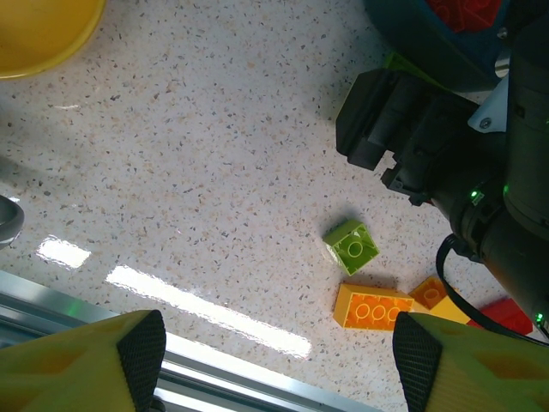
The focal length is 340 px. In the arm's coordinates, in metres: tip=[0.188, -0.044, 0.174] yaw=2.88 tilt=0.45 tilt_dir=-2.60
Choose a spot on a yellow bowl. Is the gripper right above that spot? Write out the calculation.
Yellow bowl: pixel (43, 31)
Going straight down, the gripper lands at: (209, 218)
Gap right in the picture ≈ -0.097 m
Gap up in the picture ≈ 0.121 m
Picture right, in the arm's axes = (cos(yaw), sin(yaw)) = (cos(2.88), sin(2.88)) = (-0.966, 0.259)
Picture up, in the arm's axes = (-sin(yaw), cos(yaw)) = (-0.259, -0.966)
Move = gap right × picture right + gap up × picture up = -0.097 × (-0.966, 0.259) + 0.121 × (-0.259, -0.966) = (0.062, -0.142) m
Target = tip + move = (0.188, -0.044) + (0.062, -0.142) = (0.250, -0.186) m
Distance to move = √(0.062² + (-0.142)²) = 0.155 m
Lined up (within 0.02 m)? 0.155 ≥ 0.02, so no
